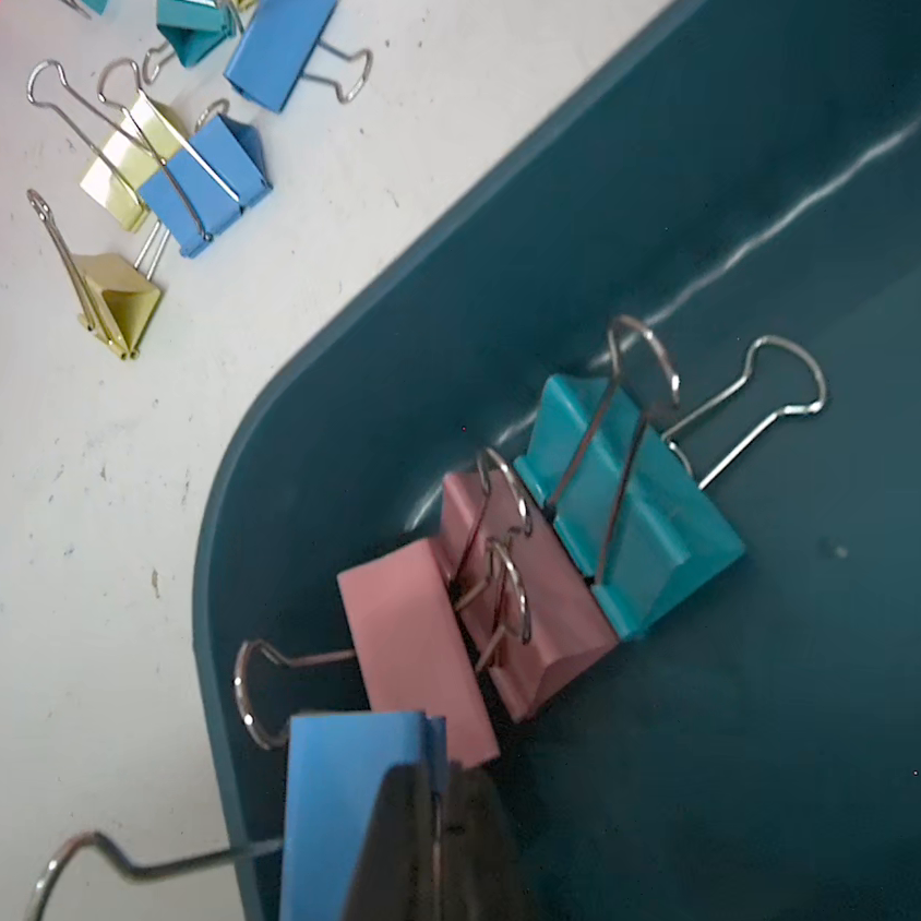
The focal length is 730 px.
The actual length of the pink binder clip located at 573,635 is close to 0.054 meters.
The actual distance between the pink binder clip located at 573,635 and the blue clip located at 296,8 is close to 0.251 meters.
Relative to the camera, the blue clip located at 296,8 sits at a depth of 0.293 meters.
